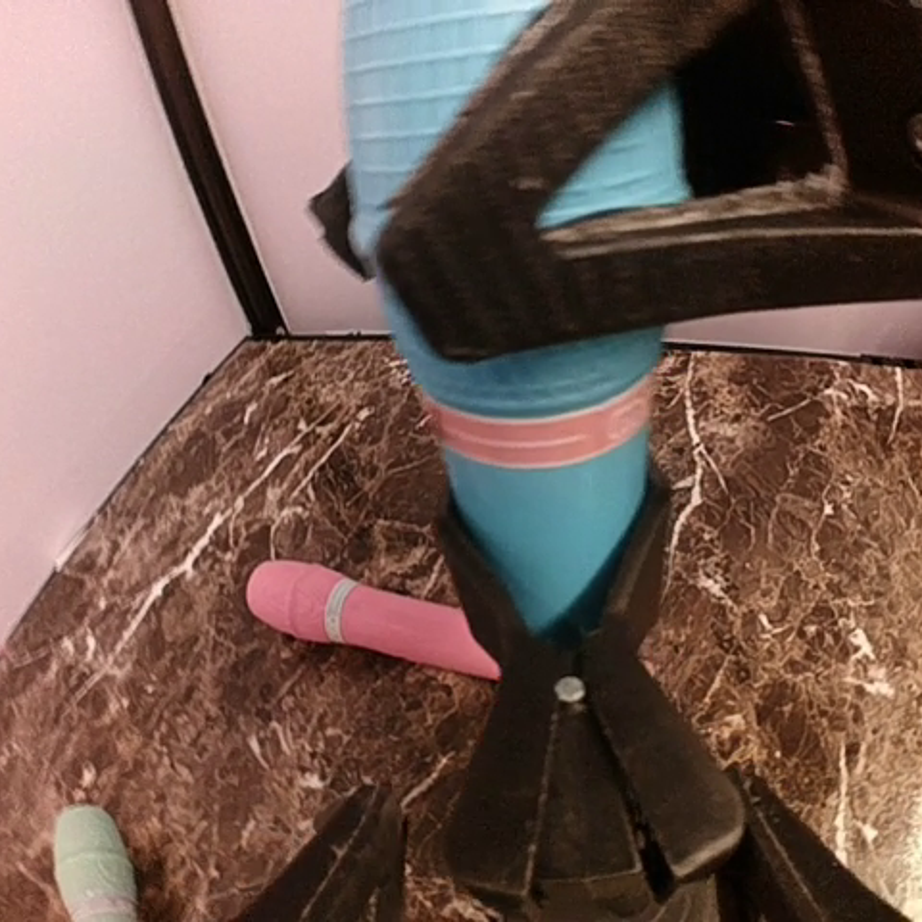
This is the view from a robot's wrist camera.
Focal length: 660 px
Prompt: Where's the pink microphone located at (377, 619) relative to the claw, left or right?
Response: left

Prompt: For alignment with the blue microphone located at (533, 531), how should the TCP move across and up or down in its own frame?
Response: left 0.4 cm and up 3.7 cm

Prompt: How far is the fingertip position from the black stand located at (569, 767)?
Response: around 1.8 cm

Prompt: What advance is still needed to bring the fingertips level with the pink microphone located at (377, 619)?
Response: around 21.3 cm

